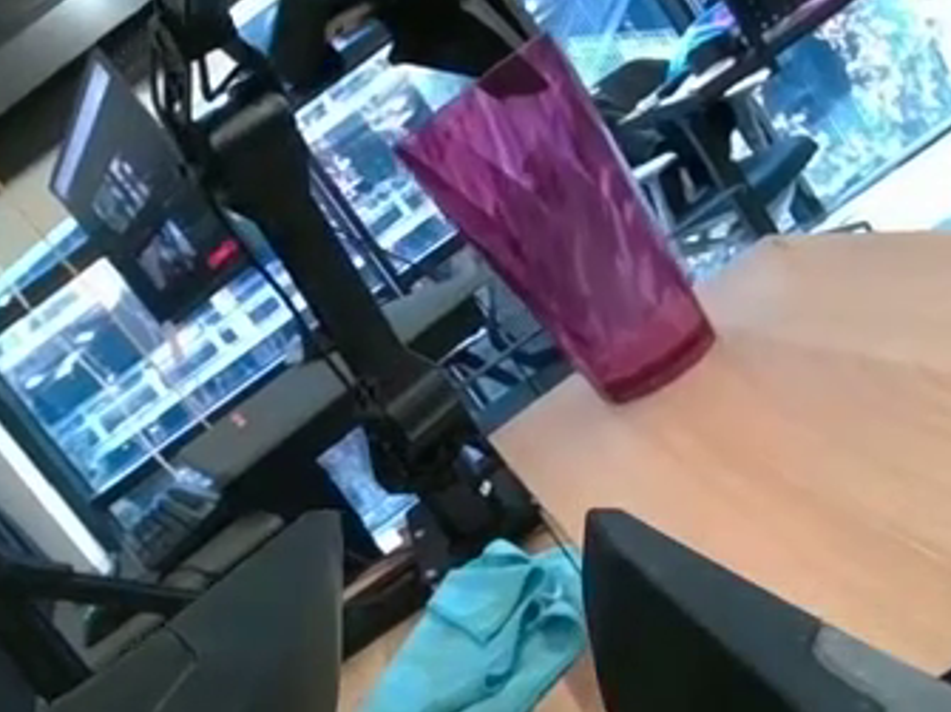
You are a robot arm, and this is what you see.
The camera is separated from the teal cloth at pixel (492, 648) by 61.5 cm.
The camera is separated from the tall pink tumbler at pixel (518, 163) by 41.9 cm.
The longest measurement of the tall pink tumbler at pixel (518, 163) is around 16.1 cm.
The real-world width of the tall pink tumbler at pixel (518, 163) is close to 7.3 cm.
